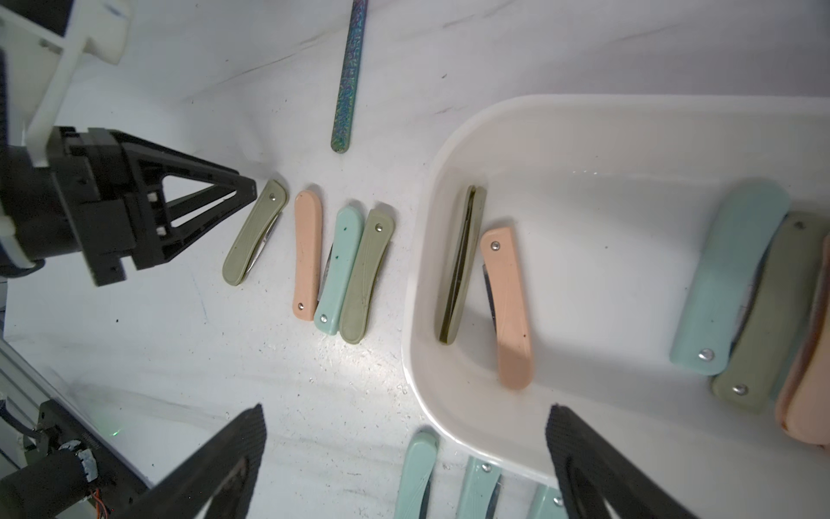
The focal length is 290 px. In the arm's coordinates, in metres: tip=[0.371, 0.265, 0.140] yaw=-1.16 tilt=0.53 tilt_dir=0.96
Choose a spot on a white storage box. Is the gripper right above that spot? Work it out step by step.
White storage box: at (606, 175)
Where the gripper would land: (450, 340)
Error right in the image ~ 0.092 m
Error up in the image ~ 0.098 m
Image right, in the arm's axes = (cos(yaw), sin(yaw)) = (cos(-1.16), sin(-1.16)) = (0.399, -0.917)
Image up, in the arm's axes = (-sin(yaw), cos(yaw)) = (0.917, 0.399)
Move = error right * image right + error up * image up = 0.092 * (0.399, -0.917) + 0.098 * (0.917, 0.399) = (0.127, -0.045) m
New position = tip + move = (0.371, 0.265) + (0.127, -0.045) = (0.498, 0.220) m
Distance to move = sqrt(0.127**2 + (-0.045)**2) = 0.135 m
Lined up (within 0.02 m)? 0.135 >= 0.02, so no
